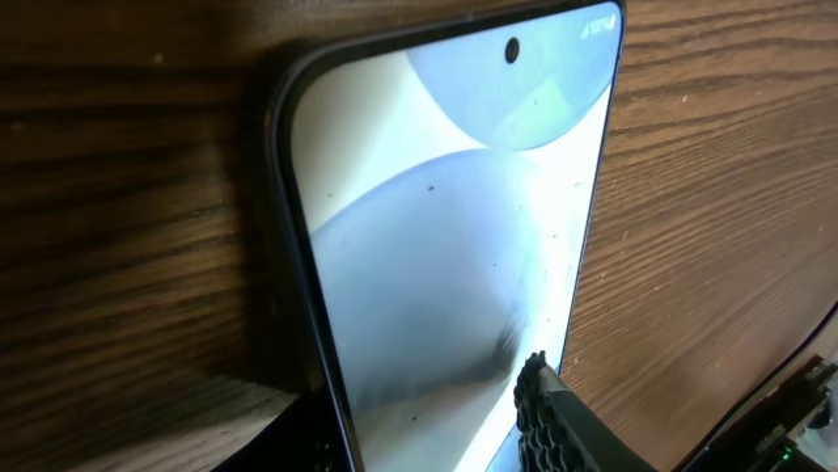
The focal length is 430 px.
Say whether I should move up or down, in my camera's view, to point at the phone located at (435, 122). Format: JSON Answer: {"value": "up"}
